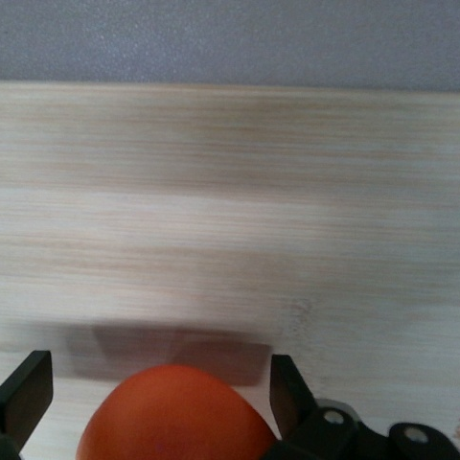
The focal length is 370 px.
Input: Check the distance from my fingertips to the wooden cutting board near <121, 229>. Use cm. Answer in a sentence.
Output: The distance from the fingertips to the wooden cutting board near <121, 229> is 7.1 cm.
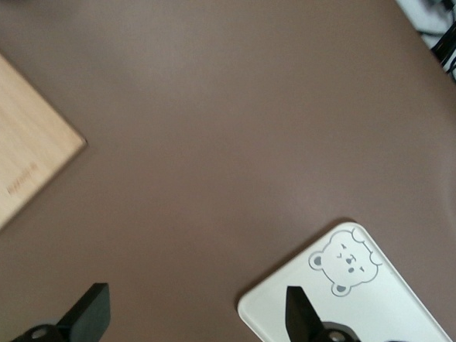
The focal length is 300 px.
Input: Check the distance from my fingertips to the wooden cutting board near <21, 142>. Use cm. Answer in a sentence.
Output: The distance from the fingertips to the wooden cutting board near <21, 142> is 44.5 cm.
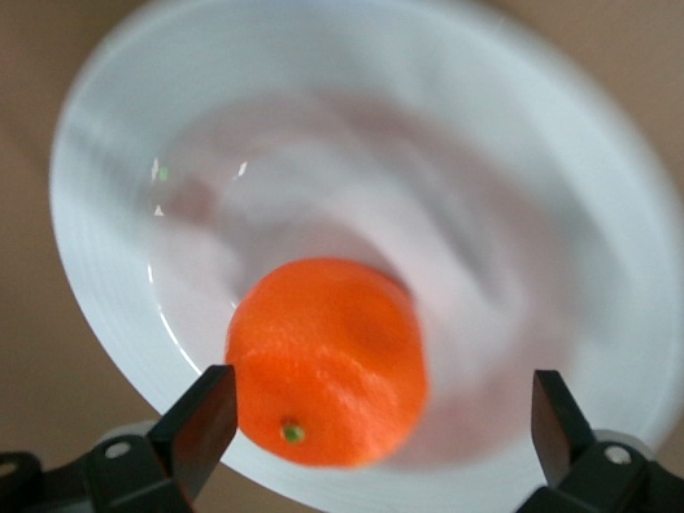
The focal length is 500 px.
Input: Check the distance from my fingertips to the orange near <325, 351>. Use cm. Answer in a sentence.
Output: The distance from the fingertips to the orange near <325, 351> is 2.8 cm.
